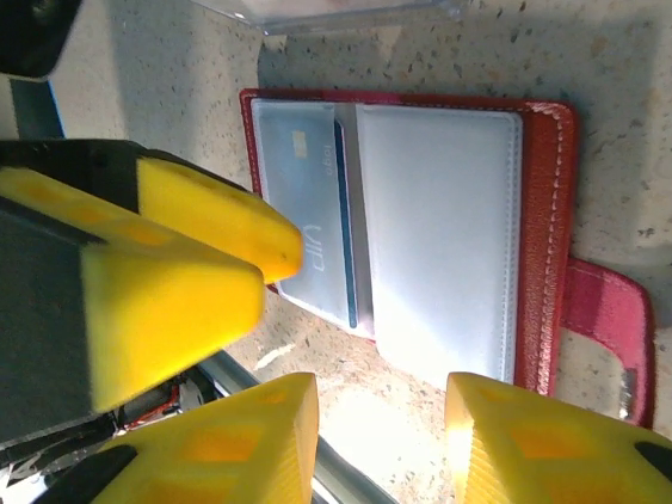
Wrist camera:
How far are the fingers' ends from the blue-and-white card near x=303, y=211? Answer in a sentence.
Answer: The blue-and-white card near x=303, y=211 sits 11.6 centimeters from the gripper's fingertips.
